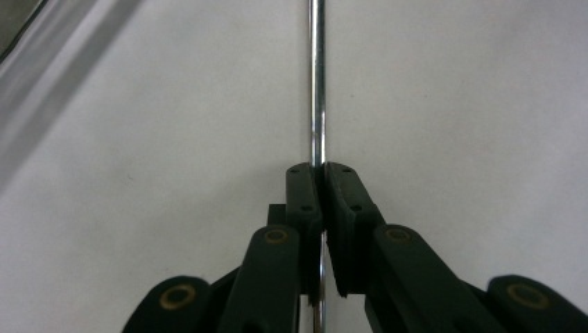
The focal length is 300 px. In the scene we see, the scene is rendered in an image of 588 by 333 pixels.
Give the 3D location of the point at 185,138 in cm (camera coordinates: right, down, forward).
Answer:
(-4.0, -1.1, 10.9)

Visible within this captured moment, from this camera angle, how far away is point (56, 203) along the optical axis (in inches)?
4.18

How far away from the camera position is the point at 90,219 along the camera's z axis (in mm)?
107

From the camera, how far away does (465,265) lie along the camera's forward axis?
0.375 ft

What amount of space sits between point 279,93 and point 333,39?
2.9cm

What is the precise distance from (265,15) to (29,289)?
0.423 feet

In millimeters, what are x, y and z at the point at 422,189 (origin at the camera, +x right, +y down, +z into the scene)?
(49, 9, 114)

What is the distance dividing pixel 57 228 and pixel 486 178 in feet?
0.52

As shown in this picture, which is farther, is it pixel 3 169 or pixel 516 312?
pixel 3 169

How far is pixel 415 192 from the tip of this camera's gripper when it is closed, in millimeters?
37

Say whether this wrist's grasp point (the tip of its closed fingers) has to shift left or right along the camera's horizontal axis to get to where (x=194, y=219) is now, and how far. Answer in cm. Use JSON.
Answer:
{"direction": "left", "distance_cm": 4.5}

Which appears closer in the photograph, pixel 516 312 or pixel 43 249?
pixel 516 312

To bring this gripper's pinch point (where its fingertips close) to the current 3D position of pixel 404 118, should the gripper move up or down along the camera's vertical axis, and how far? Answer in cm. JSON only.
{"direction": "up", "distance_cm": 2.6}

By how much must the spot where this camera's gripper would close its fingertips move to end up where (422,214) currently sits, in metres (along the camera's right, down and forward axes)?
(0.039, 0.011, 0.000)

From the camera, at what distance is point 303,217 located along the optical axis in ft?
0.24

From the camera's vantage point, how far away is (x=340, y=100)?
0.371ft

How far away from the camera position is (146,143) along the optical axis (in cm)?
10.9

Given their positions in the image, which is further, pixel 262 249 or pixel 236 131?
pixel 236 131

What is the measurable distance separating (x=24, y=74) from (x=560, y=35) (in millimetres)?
204

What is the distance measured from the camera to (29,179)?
10.6cm

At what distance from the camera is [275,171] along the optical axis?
0.11 meters

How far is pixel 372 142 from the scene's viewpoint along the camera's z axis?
0.372 feet

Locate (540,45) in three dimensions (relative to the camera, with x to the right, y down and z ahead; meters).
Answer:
(0.098, -0.048, 0.119)

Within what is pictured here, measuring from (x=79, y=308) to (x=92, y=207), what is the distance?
3.6 centimetres

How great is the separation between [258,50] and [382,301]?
92 mm
